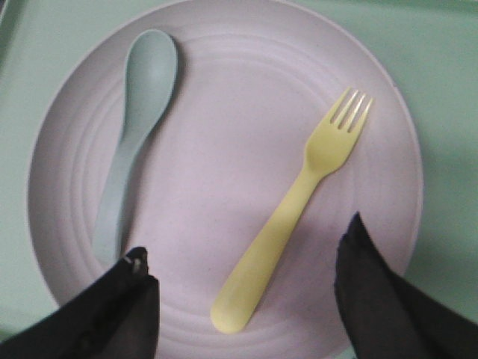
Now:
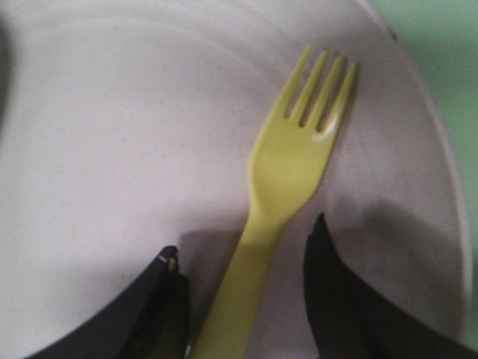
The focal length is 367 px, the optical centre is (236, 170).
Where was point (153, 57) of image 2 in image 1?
[262, 82]
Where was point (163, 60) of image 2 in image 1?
[268, 84]
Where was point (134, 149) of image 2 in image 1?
[243, 129]
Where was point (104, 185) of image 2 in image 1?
[224, 146]
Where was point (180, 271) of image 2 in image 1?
on the gripper
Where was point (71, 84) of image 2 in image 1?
[215, 90]
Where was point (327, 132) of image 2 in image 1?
[353, 133]
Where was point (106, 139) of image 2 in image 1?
[229, 122]
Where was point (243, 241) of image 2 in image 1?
[299, 183]
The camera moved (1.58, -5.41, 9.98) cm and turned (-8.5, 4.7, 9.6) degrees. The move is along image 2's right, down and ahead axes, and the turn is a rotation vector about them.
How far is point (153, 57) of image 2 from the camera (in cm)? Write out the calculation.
Same point in image 1: (262, 82)
Lens distortion: small
Without the rotation = (262, 82) rotated by (8.5, -4.7, -9.6) degrees = (212, 21)
Disparity in x = 212 − 153 = 59 px
Pixels from centre = 212 − 236 = -24 px
Depth = (focal length × move right − pixels from centre × move ahead) / disparity = (367 × 1.58 − (-24) × 9.98) / 59 = (579.86 − (-239.52)) / 59 = 819.38 / 59 = 13.9 cm
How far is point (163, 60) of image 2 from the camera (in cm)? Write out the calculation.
Same point in image 1: (268, 84)
Lens distortion: small
Without the rotation = (268, 84) rotated by (8.5, -4.7, -9.6) degrees = (219, 23)
Disparity in x = 219 − 163 = 56 px
Pixels from centre = 219 − 236 = -17 px
Depth = (focal length × move right − pixels from centre × move ahead) / disparity = (367 × 1.58 − (-17) × 9.98) / 56 = (579.86 − (-169.66)) / 56 = 749.52 / 56 = 13.4 cm
